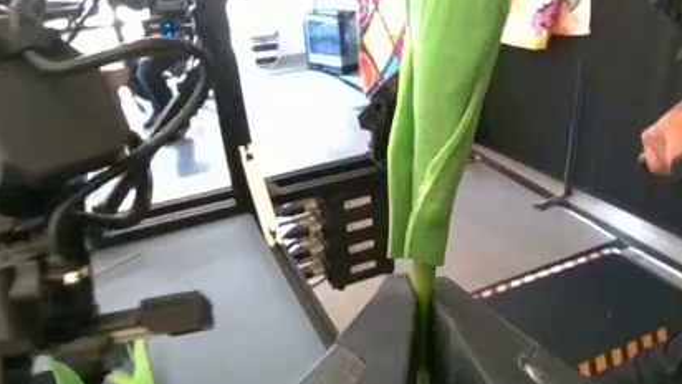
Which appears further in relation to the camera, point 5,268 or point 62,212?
point 62,212

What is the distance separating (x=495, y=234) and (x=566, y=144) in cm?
58.5

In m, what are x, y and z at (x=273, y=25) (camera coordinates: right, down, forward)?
(-0.625, -1.573, 5.181)

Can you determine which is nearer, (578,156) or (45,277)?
(45,277)

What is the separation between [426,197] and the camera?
0.10 meters

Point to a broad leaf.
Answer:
[449, 73]

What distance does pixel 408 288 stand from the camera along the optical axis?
0.10m

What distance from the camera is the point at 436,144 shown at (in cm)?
9.7

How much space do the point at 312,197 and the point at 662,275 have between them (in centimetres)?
167.0

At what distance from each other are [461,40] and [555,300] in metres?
1.96

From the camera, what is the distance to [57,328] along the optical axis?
27.8cm

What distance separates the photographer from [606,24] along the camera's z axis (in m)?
2.08

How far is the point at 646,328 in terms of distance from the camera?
1680 millimetres

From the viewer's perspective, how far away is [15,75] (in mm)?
248

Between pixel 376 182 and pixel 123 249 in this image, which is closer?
pixel 123 249

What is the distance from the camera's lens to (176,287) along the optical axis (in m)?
0.66

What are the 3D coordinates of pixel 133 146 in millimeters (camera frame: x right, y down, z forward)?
(-99, -22, 264)

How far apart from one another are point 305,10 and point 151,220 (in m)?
4.66
